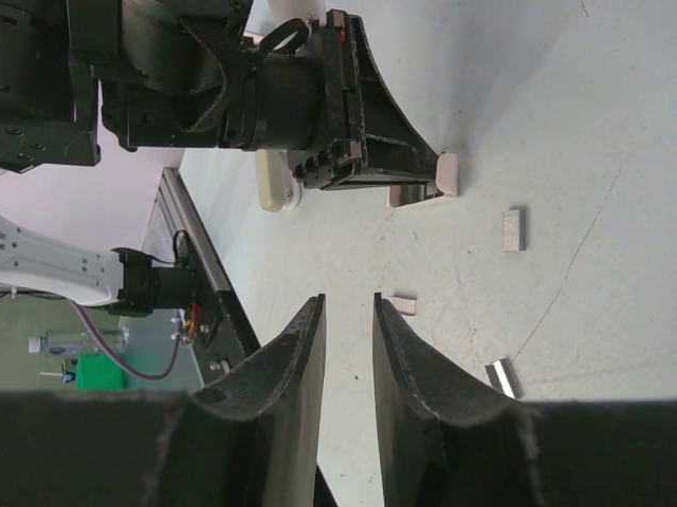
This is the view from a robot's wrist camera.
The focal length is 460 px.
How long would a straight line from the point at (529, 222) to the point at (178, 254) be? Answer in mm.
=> Approximately 617 mm
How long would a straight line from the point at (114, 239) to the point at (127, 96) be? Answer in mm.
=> Approximately 798 mm
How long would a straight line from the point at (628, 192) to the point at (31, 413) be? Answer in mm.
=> Approximately 274 mm
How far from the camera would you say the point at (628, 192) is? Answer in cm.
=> Approximately 23.7 cm
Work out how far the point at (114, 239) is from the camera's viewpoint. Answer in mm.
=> Approximately 940 mm
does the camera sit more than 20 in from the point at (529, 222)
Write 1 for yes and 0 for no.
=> 0
